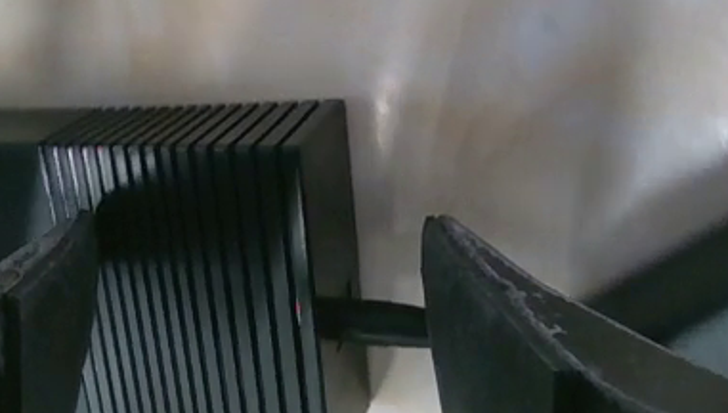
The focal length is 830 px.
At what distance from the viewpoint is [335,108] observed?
15.1 centimetres

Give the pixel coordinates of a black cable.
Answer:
(369, 322)

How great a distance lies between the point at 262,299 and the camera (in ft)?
0.477

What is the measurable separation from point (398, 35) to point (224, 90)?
1.43 inches

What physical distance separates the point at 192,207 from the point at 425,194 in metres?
0.044

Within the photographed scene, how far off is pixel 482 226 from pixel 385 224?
19 millimetres

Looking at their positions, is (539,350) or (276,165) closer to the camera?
(539,350)

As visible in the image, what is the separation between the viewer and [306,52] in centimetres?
15.3

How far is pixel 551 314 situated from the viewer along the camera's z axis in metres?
0.103

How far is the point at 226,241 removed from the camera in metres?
0.144

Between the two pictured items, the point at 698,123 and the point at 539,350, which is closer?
the point at 539,350

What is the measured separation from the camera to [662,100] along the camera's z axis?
5.63 inches

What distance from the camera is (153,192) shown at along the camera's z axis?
14.3cm

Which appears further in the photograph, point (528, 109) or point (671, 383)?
point (528, 109)

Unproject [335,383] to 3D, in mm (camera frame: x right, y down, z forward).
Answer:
(-6, 32, 155)

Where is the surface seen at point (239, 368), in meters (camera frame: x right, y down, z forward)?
(-0.023, 0.029, 0.154)

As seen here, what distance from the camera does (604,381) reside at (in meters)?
0.083

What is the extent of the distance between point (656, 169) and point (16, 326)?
0.107 metres
